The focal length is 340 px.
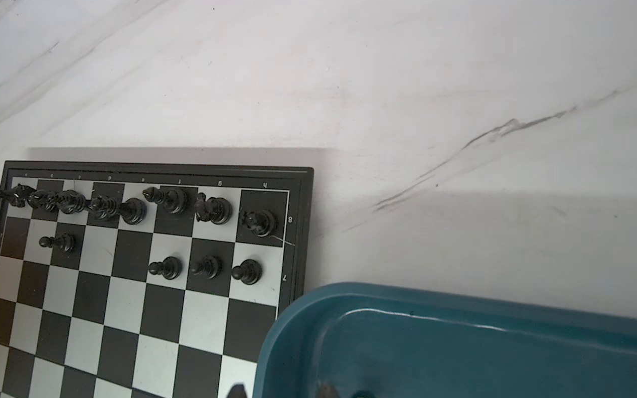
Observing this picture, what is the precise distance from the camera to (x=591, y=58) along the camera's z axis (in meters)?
0.216

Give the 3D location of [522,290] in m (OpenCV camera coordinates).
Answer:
(0.113, 0.049, 0.204)

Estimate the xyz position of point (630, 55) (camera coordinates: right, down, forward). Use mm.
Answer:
(170, -73, 211)

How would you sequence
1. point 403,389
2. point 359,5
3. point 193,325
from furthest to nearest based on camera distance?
point 359,5
point 193,325
point 403,389

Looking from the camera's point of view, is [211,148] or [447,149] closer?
[447,149]

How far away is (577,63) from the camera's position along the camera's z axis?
0.712 feet

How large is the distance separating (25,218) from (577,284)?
418 millimetres

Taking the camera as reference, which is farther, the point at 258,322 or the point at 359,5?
the point at 359,5

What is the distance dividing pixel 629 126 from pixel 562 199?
0.048m

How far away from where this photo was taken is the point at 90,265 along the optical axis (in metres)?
0.255

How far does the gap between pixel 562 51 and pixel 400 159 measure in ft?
0.347

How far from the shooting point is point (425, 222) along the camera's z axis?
221 millimetres

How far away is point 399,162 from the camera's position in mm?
231

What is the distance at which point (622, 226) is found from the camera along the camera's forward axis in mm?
199

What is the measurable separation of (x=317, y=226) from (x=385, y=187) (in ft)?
0.170

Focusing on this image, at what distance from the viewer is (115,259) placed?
0.250 meters

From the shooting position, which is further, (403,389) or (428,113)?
(428,113)

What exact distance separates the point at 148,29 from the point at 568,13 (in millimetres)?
321

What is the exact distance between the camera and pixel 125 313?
24.0 centimetres

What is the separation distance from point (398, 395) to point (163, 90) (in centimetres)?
28.6

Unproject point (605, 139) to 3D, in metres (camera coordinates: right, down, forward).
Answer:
(0.156, -0.030, 0.207)

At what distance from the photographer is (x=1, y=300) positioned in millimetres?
275

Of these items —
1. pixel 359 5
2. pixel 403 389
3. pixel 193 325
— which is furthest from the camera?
pixel 359 5
